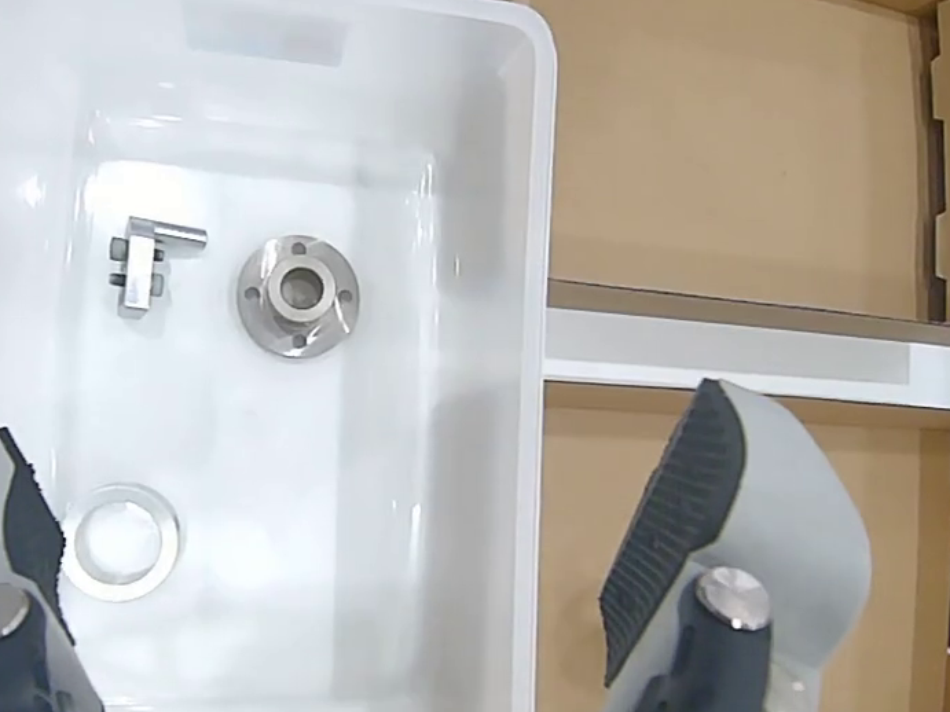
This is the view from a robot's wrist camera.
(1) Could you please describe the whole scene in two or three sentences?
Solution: A glossy white bin holds a few items, including a round metal part with holes around its rim, a small metal bracket with bolts, and a pale ring-shaped object. To the right of the bin are brown cardboard compartments separated by a divider. Two grey gripper fingers with dark ridged pads reach in from the lower part of the picture.
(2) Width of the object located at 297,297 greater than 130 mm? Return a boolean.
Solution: False
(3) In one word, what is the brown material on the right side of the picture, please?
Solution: Cardboard
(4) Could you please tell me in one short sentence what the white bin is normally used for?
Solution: It is normally used for holding and carrying items.
